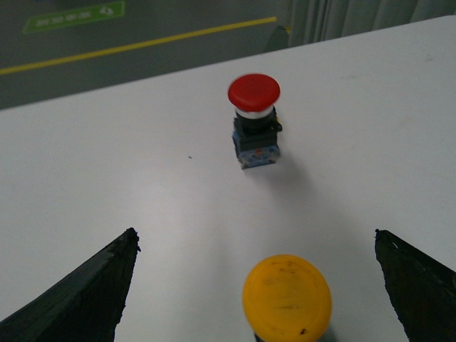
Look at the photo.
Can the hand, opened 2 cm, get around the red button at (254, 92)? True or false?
false
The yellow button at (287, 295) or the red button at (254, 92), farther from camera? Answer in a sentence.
Seen from the camera, of the yellow button at (287, 295) and the red button at (254, 92) the further one is the red button.
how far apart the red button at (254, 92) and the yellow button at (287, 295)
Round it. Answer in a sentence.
The segment joining the red button at (254, 92) and the yellow button at (287, 295) has a length of 5 in.
